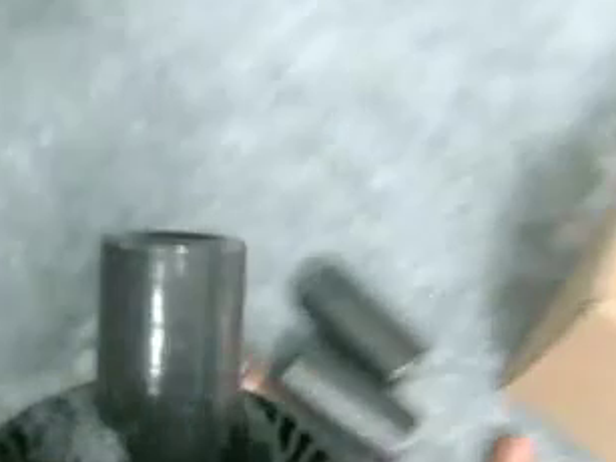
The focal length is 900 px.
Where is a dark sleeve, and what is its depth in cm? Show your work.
Position in the image: (171, 352)
Edge pixels: (96, 379), (239, 381)
Size in pixels = √((239 - 96)² + (381 - 379)²) = 143 px
True size ≈ 1.8 cm
Distance from the camera = focal length · true size / size in pixels = 900 · 1.8 / 143 = 11.3 cm
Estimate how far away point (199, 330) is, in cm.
11.4
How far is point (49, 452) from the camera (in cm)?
10.8
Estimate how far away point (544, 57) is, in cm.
31.9
